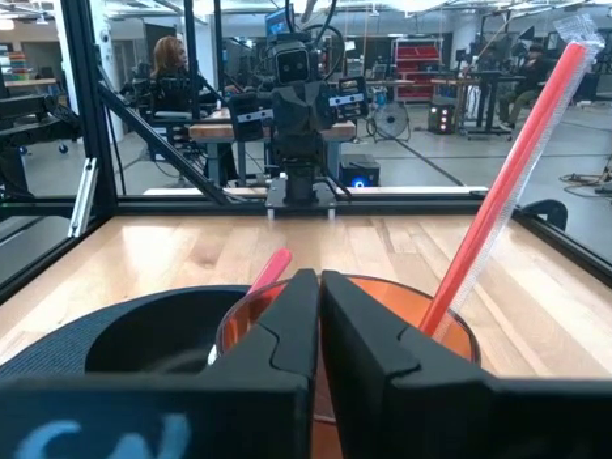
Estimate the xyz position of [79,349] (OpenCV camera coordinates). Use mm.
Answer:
(-228, 121, 410)

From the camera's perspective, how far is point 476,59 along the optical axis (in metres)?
4.83

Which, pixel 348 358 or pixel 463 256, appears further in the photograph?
pixel 463 256

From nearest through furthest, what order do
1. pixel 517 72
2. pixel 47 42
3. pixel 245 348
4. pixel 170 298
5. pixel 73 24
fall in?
pixel 245 348 < pixel 170 298 < pixel 73 24 < pixel 47 42 < pixel 517 72

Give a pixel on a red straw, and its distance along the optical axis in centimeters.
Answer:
(501,200), 17.3 centimeters

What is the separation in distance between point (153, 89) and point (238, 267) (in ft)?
7.03

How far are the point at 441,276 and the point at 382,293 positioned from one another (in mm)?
440

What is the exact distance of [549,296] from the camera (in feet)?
1.79

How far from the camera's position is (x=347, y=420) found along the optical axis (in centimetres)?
8.3

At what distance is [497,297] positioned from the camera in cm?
54.0

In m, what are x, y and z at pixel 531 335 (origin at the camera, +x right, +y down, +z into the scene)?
(0.238, 0.112, 0.464)

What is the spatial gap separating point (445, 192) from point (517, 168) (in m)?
0.81

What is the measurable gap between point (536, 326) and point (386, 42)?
190.54 inches

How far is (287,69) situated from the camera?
23.28 inches

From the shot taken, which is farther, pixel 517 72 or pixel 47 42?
pixel 517 72

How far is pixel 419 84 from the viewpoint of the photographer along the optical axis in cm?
492.2

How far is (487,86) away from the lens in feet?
16.09

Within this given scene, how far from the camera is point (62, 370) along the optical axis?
0.38 metres
